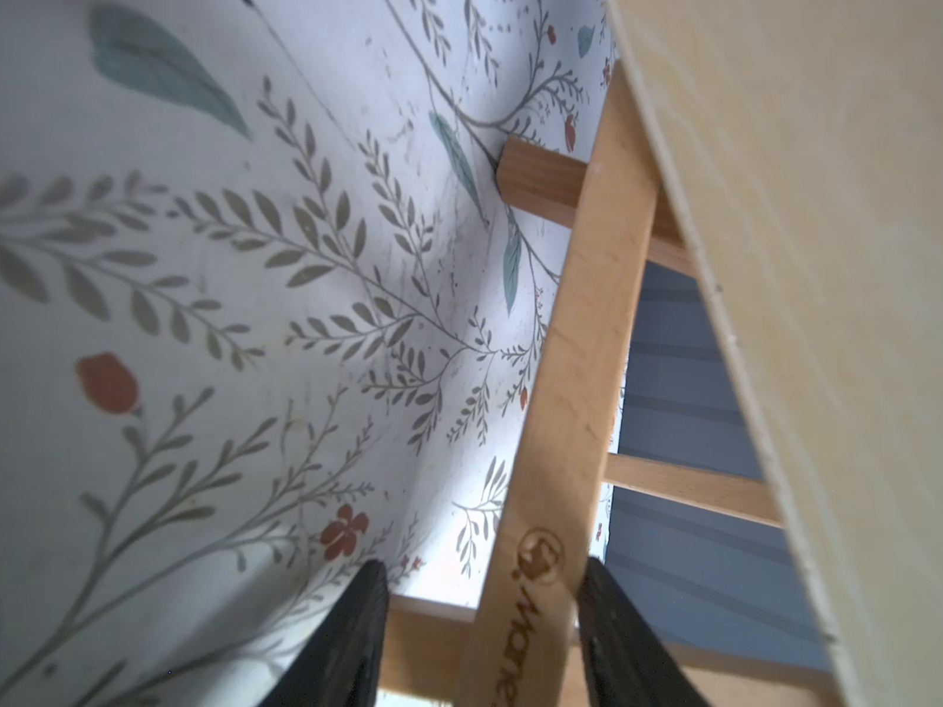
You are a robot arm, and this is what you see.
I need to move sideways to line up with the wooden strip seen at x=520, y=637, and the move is 0.9 centimetres to the right.
